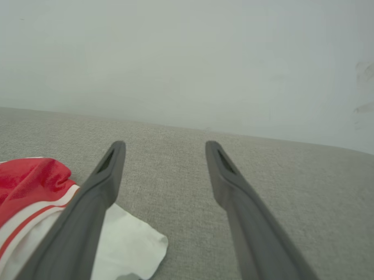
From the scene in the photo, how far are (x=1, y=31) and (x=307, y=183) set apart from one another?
758 millimetres

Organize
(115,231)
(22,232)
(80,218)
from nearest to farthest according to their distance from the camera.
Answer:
(80,218)
(22,232)
(115,231)

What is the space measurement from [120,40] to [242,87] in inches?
12.42

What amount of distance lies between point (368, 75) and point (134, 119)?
1.846ft

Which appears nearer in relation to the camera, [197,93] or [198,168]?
[198,168]

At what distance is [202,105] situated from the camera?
0.53 metres

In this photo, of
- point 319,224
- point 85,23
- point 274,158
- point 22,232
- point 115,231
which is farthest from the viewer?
point 85,23

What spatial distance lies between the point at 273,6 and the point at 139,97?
1.186 ft

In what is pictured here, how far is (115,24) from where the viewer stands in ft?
1.46

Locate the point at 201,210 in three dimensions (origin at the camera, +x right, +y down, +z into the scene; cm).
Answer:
(1.3, 6.8, 19.7)

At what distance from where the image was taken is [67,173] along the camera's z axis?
18.7cm

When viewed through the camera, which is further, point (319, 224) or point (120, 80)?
point (120, 80)

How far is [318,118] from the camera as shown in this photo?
525mm

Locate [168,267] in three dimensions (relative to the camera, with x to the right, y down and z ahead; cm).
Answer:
(-1.4, 9.4, 14.6)

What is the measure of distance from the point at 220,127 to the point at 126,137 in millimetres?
315

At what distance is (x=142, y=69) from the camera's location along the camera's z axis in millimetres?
490

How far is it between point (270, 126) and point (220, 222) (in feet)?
1.36

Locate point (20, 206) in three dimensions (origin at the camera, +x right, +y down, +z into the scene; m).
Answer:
(-0.121, 0.049, 0.131)

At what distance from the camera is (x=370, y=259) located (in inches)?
7.06

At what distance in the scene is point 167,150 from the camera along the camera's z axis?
10.90 inches

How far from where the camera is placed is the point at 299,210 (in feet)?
0.71

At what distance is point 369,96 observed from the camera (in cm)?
49.2

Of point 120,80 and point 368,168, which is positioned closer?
point 368,168
